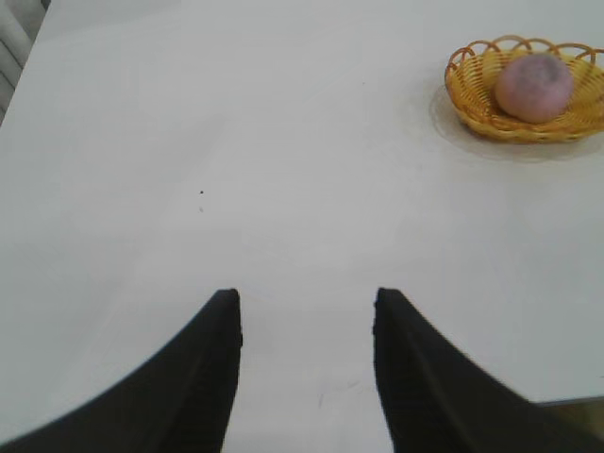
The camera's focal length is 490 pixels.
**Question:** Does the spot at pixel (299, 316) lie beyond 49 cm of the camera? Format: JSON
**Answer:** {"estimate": false}

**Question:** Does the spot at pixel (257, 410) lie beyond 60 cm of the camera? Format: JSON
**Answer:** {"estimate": false}

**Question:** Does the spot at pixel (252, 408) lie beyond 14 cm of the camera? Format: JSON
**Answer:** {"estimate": true}

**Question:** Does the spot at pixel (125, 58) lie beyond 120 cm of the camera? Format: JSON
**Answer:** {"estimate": false}

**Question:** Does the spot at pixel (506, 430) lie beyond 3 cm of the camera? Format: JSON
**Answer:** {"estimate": true}

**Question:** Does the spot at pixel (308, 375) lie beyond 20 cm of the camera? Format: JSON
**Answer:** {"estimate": true}

